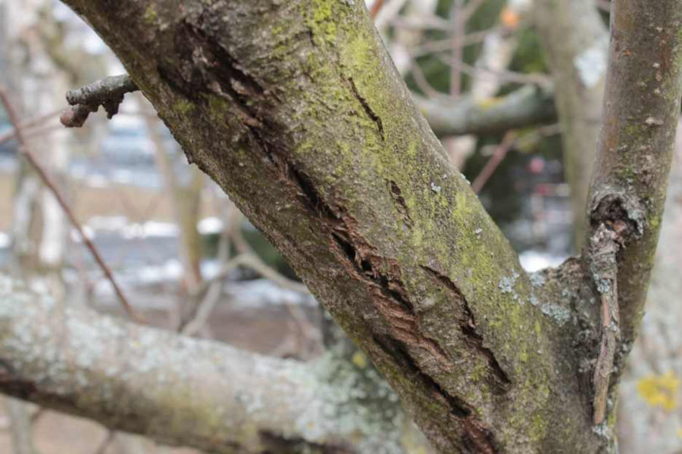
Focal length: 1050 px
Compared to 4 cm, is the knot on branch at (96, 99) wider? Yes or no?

no

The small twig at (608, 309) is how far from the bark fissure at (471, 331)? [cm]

8.2 cm

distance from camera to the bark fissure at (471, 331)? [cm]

50.1 cm

